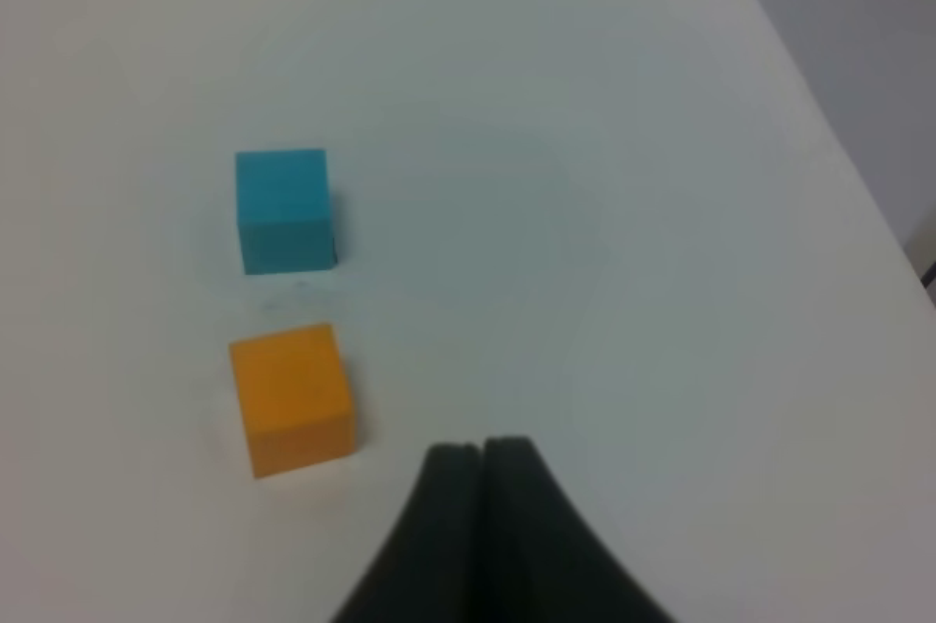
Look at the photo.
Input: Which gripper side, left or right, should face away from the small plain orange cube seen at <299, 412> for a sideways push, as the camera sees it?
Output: right
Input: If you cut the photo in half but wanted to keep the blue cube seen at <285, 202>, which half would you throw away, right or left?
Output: right
